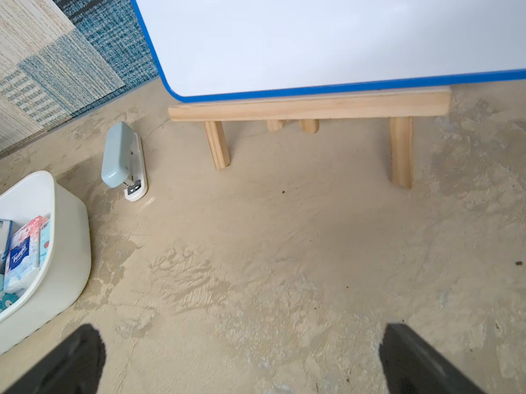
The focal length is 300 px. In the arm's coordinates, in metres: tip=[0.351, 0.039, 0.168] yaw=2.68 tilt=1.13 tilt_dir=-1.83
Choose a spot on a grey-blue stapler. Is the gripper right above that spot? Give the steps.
Grey-blue stapler: pixel (123, 159)
Spot straight below the gripper: (328, 377)
Offset right in the picture ~ -0.197 m
Offset up in the picture ~ 0.205 m
Picture right, in the arm's axes = (cos(yaw), sin(yaw)) = (cos(2.68), sin(2.68)) = (-0.895, 0.445)
Picture up, in the arm's axes = (-sin(yaw), cos(yaw)) = (-0.445, -0.895)
Move = offset right * picture right + offset up * picture up = -0.197 * (-0.895, 0.445) + 0.205 * (-0.445, -0.895) = (0.085, -0.271) m
New position = tip + move = (0.351, 0.039) + (0.085, -0.271) = (0.436, -0.232) m
Distance to move = sqrt(0.085**2 + (-0.271)**2) = 0.284 m
Lined up (within 0.02 m)? 0.284 >= 0.02, so no
